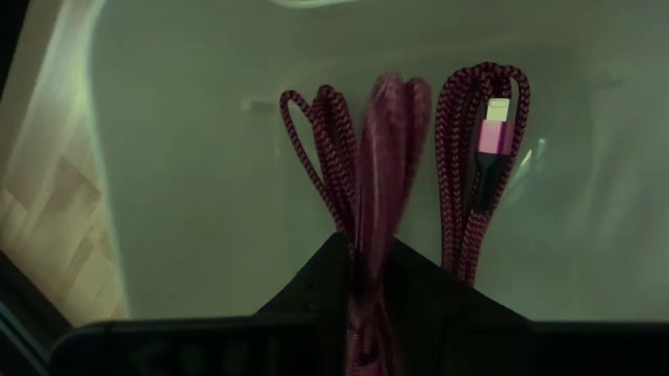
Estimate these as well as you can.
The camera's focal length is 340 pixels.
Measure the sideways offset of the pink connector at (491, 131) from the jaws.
39mm to the right
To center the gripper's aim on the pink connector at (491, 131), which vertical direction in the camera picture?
Up
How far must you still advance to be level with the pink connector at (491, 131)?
Around 10mm
